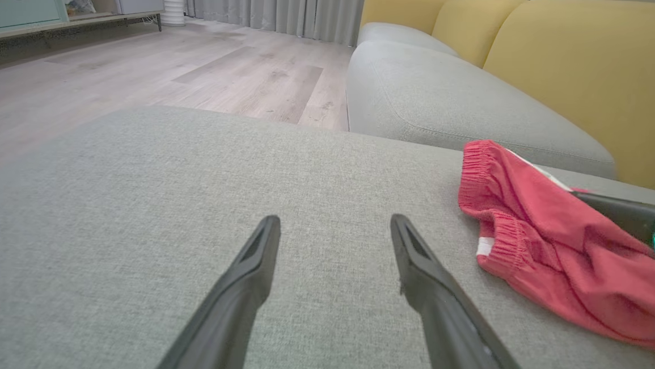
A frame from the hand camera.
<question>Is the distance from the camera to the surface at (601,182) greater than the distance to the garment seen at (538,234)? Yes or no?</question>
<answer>Yes</answer>
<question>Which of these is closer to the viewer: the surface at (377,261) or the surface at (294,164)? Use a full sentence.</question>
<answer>Out of the surface at (377,261) and the surface at (294,164), closest to the camera is the surface at (377,261).</answer>
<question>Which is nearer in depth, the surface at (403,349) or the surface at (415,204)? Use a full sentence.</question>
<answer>In the comparison between the surface at (403,349) and the surface at (415,204), the closer to the camera is the surface at (403,349).</answer>
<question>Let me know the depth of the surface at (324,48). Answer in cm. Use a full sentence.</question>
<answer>The estimated depth of the surface at (324,48) from the camera is 291.1 cm.</answer>
